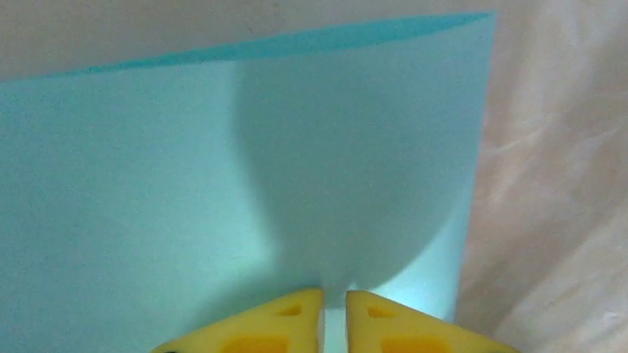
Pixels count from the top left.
In image space, the end effector points at the thin turquoise-blue square sheet at (180, 189) after moving up.
The left/right gap between the gripper fingers and the thin turquoise-blue square sheet at (180, 189) measures 0.027m to the left.
